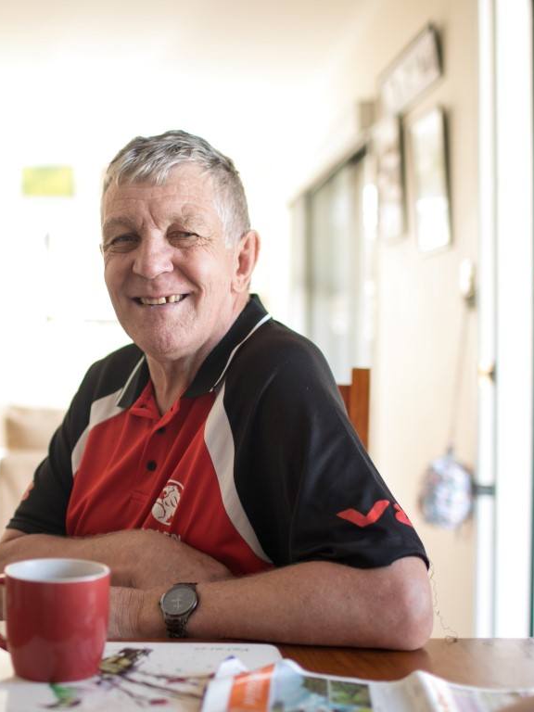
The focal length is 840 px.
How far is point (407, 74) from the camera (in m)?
3.205
